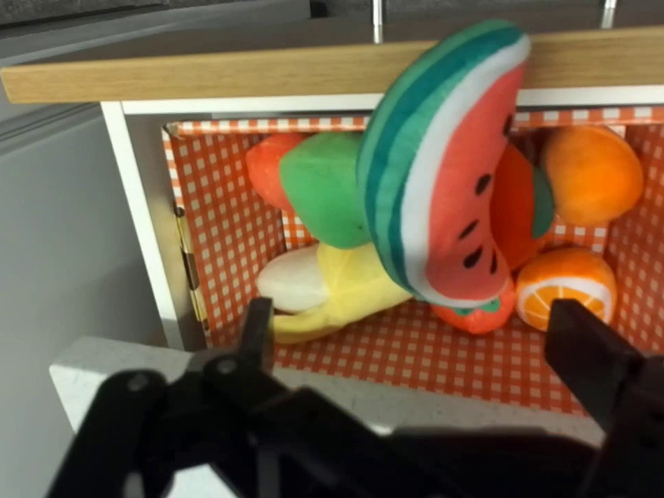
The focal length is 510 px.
- the open drawer at pixel <225, 198> depth value: 0.311 meters
- camera-to-point at <422, 167> distance: 0.165 meters
- estimated 3D distance, the point at <660, 440> to the open drawer at pixel <225, 198>: 0.262 meters
- range offset the point at <429, 337> behind the point at <348, 194>: 0.092 meters
